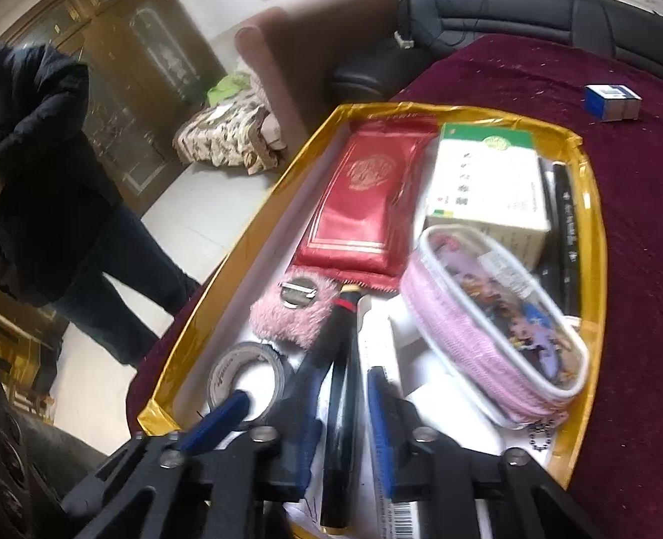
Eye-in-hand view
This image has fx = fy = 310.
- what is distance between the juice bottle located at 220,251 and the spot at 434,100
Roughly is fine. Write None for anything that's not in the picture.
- None
- Estimate the real-world distance between the spot at 211,231 and the spot at 219,124. Roughly is fine.
- Around 72 centimetres.
